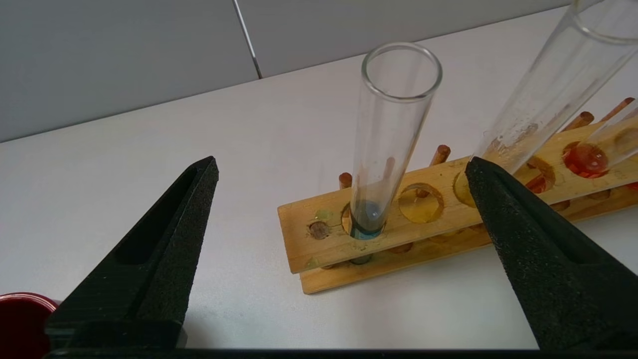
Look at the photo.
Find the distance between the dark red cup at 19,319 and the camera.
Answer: Somewhere near 6.8 in.
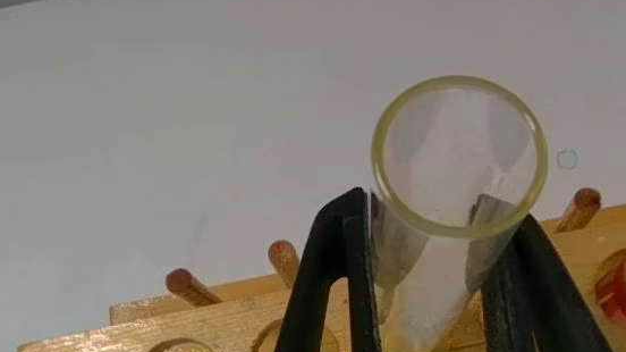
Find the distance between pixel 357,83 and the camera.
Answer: Somewhere near 12.6 in.
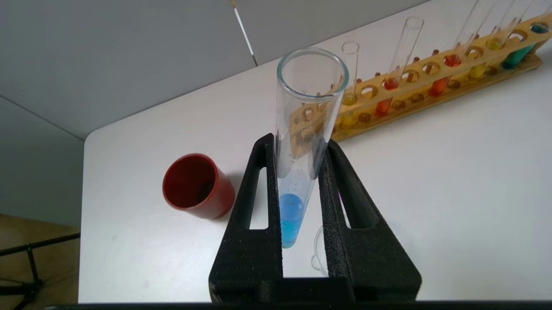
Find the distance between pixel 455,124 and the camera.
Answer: Somewhere near 16.9 in.
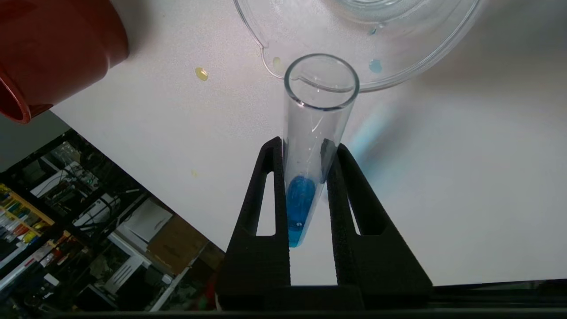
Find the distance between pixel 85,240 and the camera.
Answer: Somewhere near 66.7 in.
